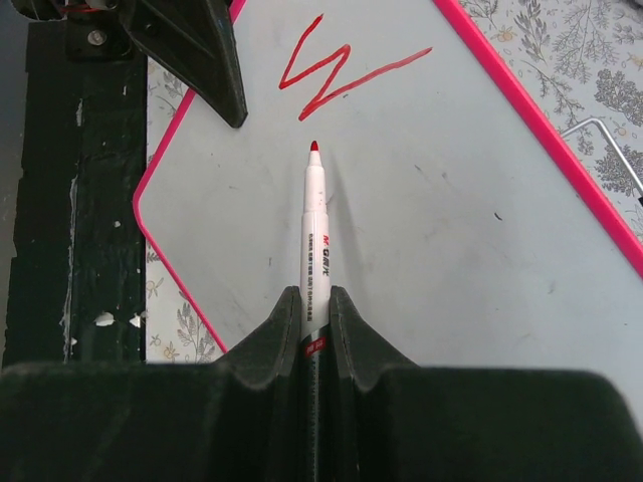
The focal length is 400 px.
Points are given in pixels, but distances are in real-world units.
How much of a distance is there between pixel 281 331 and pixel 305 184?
6.6cm

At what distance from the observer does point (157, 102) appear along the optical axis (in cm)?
41.0

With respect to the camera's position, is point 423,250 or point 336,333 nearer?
point 336,333

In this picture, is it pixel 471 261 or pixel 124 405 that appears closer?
pixel 124 405

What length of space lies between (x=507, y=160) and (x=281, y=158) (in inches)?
4.49

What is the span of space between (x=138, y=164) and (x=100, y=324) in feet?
0.524

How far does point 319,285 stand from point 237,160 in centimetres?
13.4

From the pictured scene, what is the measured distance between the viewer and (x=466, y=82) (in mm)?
153

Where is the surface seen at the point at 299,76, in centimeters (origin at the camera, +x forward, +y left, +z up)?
(19.3, 1.1, 8.3)

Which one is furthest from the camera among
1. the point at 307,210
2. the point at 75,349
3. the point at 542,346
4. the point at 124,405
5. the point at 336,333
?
the point at 75,349

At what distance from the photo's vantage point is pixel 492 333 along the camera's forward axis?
177 millimetres

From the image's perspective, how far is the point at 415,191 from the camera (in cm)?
17.8

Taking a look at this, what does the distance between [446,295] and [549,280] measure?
43 millimetres

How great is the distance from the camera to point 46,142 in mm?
395

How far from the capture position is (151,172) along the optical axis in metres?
0.291

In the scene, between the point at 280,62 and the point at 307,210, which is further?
the point at 280,62

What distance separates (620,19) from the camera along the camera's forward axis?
46.1cm

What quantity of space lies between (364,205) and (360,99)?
0.049 m

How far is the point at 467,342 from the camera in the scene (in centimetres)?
18.4

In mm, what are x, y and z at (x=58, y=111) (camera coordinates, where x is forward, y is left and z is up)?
(405, 273, 138)

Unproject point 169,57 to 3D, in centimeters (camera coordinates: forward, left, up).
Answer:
(22.2, 8.7, 10.7)

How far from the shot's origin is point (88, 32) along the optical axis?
16.76 inches

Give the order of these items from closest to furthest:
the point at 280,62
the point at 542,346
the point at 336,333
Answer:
the point at 336,333, the point at 542,346, the point at 280,62
